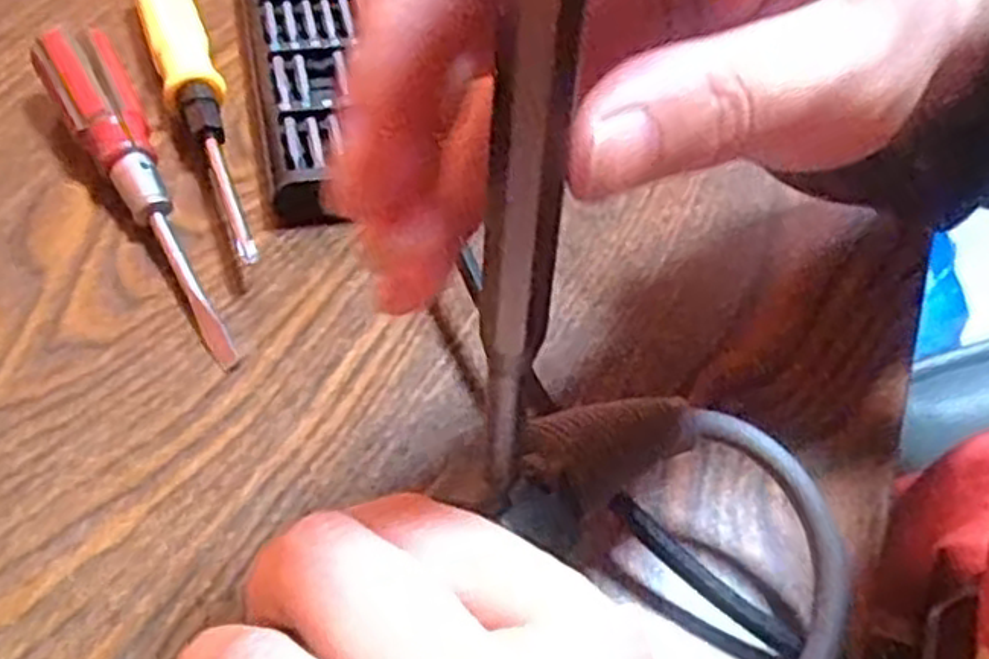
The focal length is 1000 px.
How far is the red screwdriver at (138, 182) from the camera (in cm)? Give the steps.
Opposite edges: (50, 29), (239, 359)
Actual size parallel to the image plane ≈ 11.3 cm
Size in the image = √((239 − 50)² + (359 − 29)²) = 380 px
Depth = focal length × actual size ÷ size in the image = 1000 × 11.3 ÷ 380 = 29.7 cm
